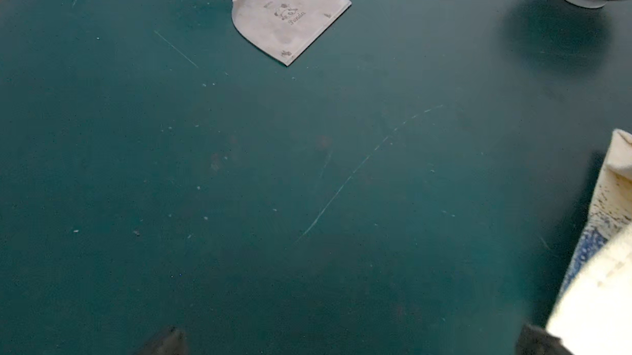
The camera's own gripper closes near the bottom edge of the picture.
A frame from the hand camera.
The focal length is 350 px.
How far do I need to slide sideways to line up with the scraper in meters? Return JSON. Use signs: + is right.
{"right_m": -0.054}
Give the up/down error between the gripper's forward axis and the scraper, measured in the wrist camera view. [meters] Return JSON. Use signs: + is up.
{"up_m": 0.060}
